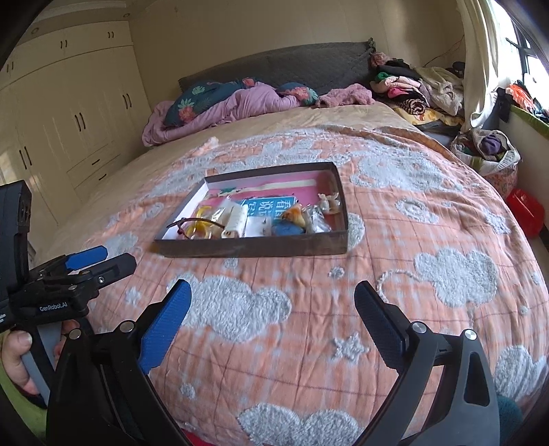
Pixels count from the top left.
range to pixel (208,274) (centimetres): 29
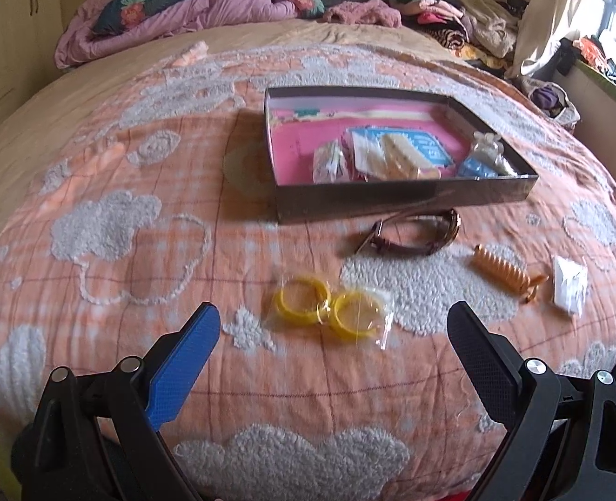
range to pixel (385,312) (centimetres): 19
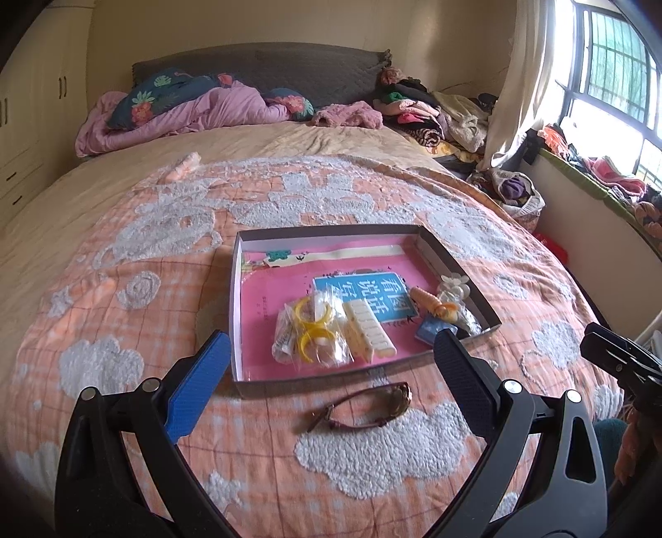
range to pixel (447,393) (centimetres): 23
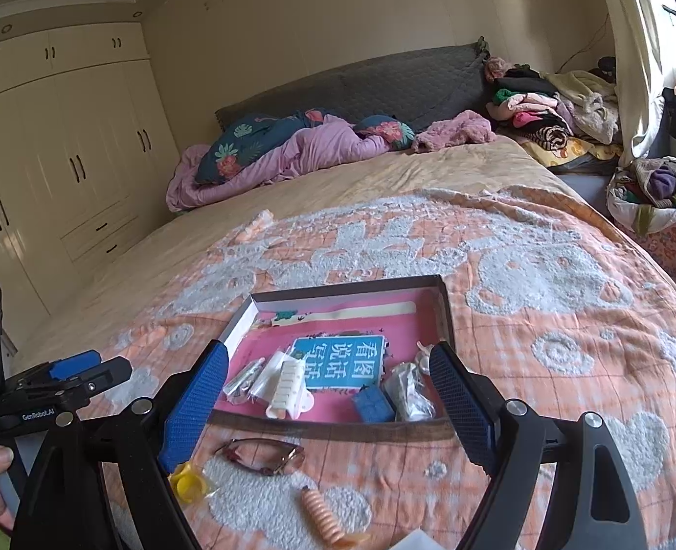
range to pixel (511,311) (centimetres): 34
